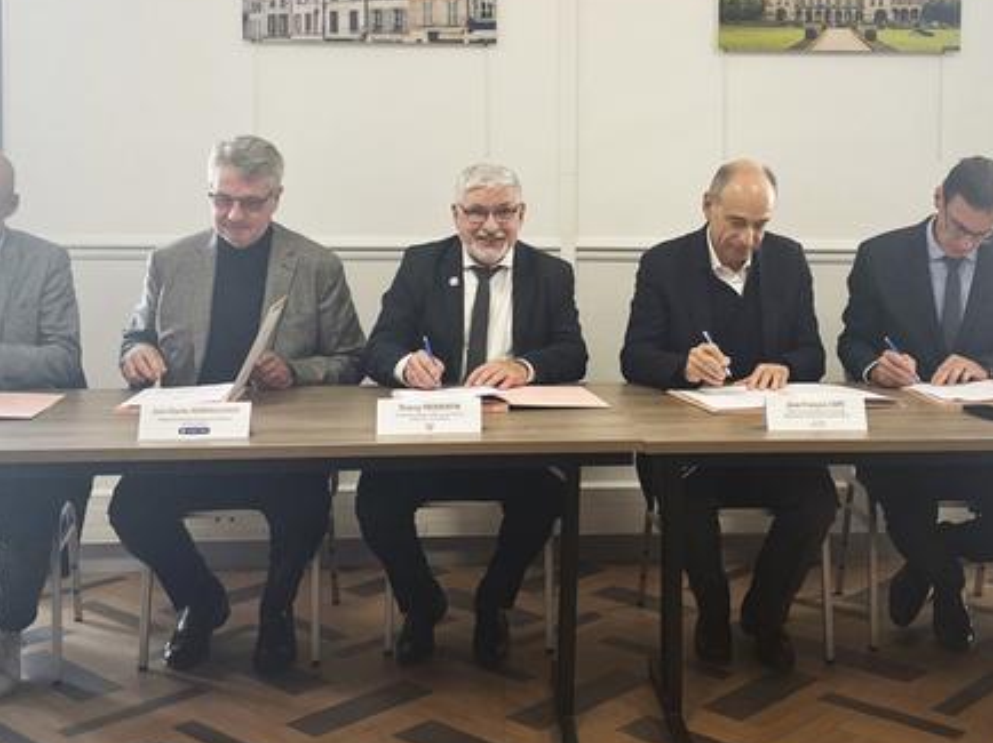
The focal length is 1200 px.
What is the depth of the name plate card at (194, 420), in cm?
252.9
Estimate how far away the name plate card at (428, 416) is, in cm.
258.2
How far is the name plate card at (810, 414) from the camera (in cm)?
265.0
